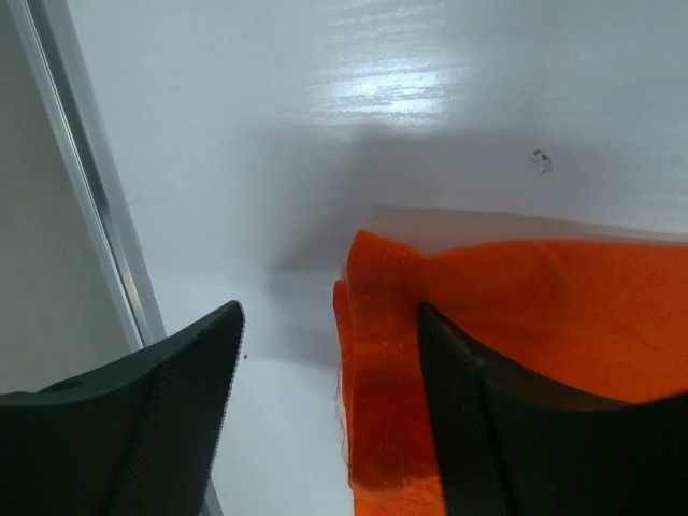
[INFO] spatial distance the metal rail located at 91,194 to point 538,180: 0.186 meters.
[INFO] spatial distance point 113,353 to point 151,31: 0.178 meters.
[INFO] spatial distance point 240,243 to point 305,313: 0.038 meters.
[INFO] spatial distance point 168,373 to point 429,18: 0.114 meters.
